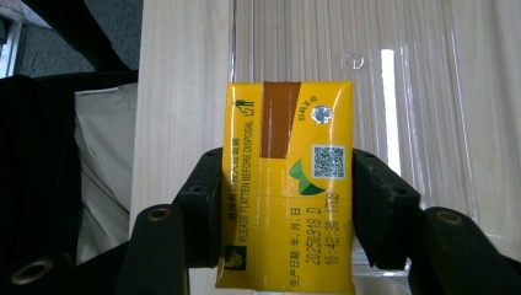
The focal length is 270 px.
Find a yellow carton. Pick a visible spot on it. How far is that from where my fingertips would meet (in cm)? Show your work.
Where the fingertips would meet: pixel (281, 163), depth ~ 11.2 cm
Yellow carton: pixel (289, 184), depth ~ 6.7 cm
Ahead = object depth - fingertip depth = 6.7 - 11.2 = -4.5 cm
Right of the fingertips ~ -0.2 cm
Down from the fingertips ~ 0.3 cm
Total distance = sqrt(ahead**2 + right**2 + down**2) = sqrt((-4.5)**2 + (-0.2)**2 + 0.3**2) = 4.5 cm
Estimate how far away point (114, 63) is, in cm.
45.9
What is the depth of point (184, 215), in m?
0.066
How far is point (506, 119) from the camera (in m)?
0.188
